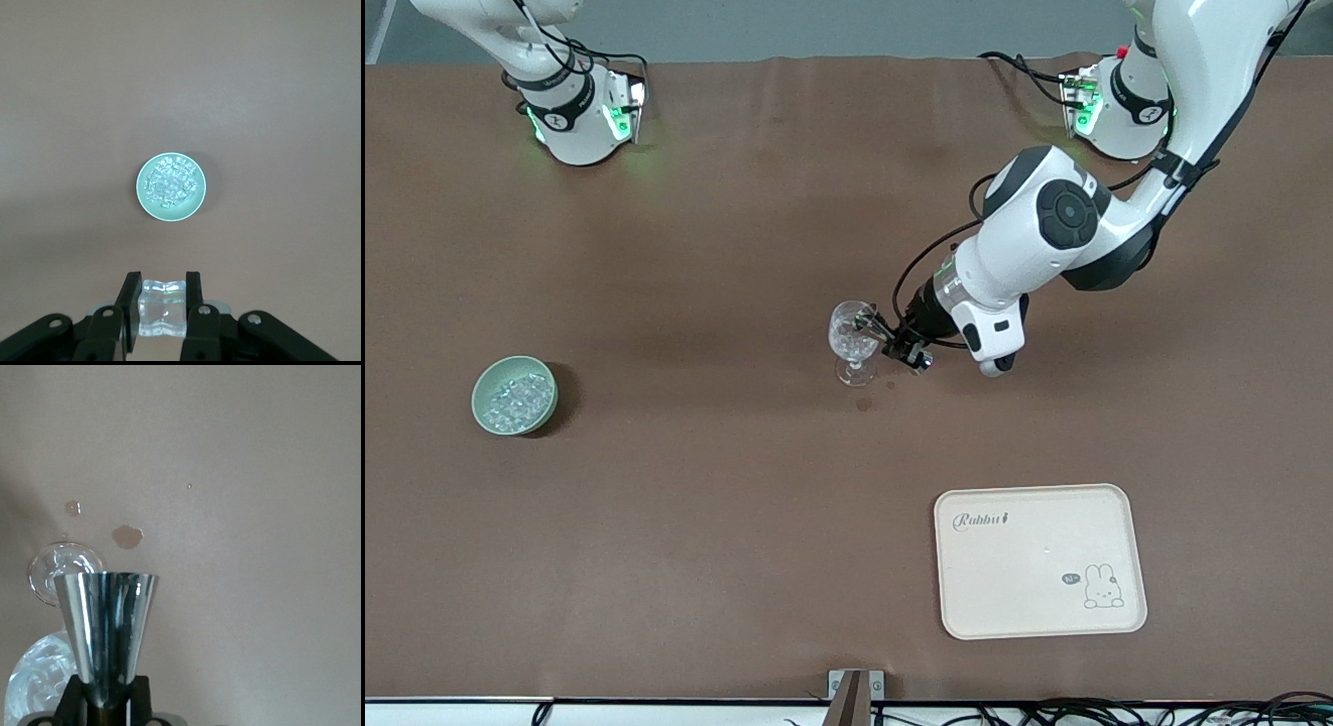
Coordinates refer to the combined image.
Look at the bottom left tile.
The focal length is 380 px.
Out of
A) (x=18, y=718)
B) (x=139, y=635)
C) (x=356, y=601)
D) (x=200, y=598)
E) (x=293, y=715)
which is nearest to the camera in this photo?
(x=139, y=635)

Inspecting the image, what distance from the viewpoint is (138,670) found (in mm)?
422

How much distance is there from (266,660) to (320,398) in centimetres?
29.5

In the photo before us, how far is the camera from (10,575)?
0.323 metres

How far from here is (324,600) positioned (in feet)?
1.451

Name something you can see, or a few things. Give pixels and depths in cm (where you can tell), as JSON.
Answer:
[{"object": "jigger", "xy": [107, 619], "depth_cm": 12.6}, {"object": "glass", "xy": [39, 688]}]

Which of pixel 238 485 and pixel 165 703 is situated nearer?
pixel 238 485

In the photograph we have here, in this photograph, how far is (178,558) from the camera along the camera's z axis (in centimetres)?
36.3

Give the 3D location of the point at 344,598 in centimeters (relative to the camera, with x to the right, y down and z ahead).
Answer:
(18.2, 6.0, 44.8)

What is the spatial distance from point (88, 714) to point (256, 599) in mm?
306

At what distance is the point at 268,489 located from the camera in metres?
0.353

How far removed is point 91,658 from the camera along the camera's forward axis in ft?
0.419

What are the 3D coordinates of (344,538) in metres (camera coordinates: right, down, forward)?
(0.164, -0.006, 0.405)

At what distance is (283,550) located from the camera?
39.1 centimetres

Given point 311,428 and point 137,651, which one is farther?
point 311,428

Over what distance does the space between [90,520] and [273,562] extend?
18.9 cm

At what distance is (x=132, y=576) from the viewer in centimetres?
12.8

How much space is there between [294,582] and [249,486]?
0.426 feet
